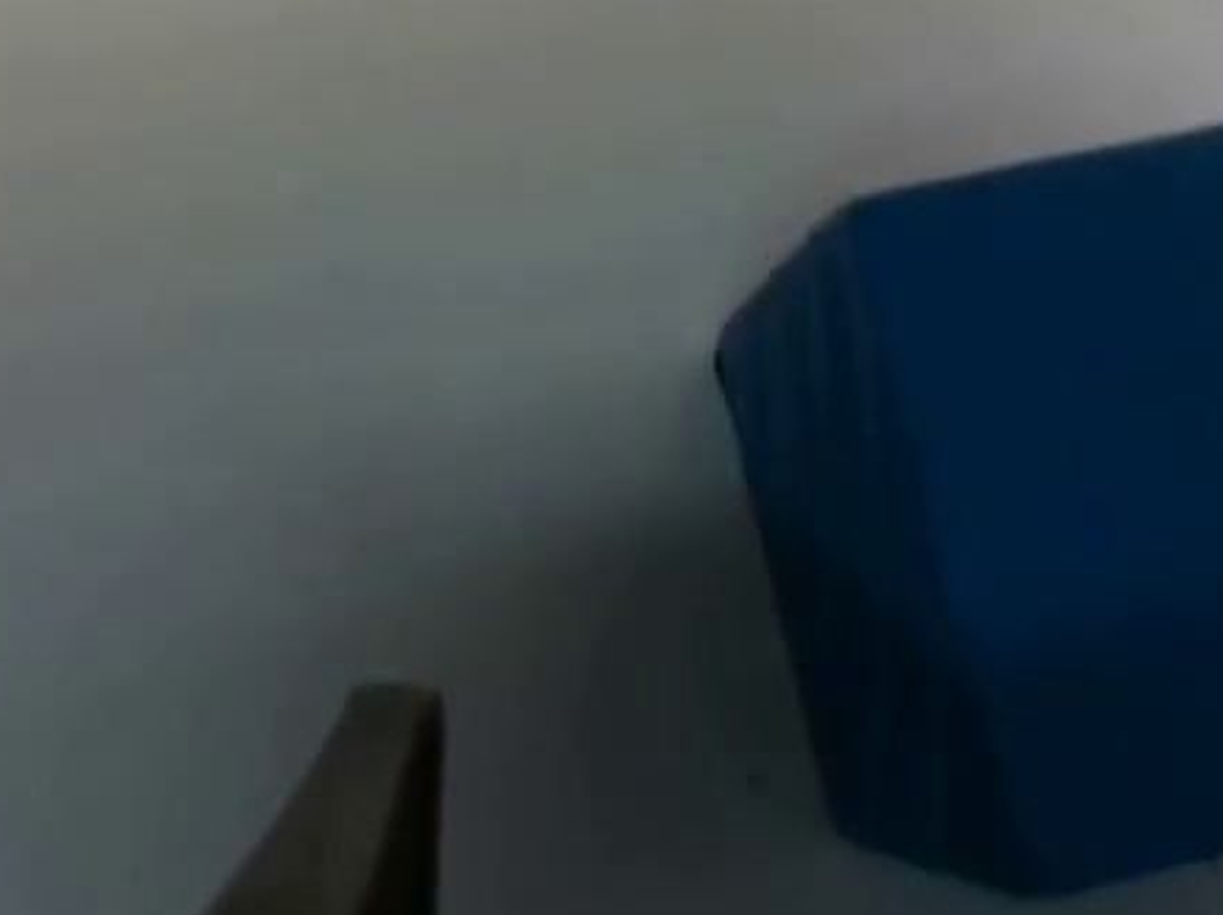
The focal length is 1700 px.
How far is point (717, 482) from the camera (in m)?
0.169
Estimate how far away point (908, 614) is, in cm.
12.6
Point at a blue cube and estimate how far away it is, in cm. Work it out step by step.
Pixel: (1090, 505)
Opposite edges: (1042, 163), (1182, 863)
Apparent span = √((1182 - 1042)² + (863 - 163)²) = 714 px
Actual span ≈ 4.8 cm
Distance from the camera = focal length · actual span / apparent span = 1700 · 4.8 / 714 = 11.4 cm
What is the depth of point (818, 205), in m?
0.176
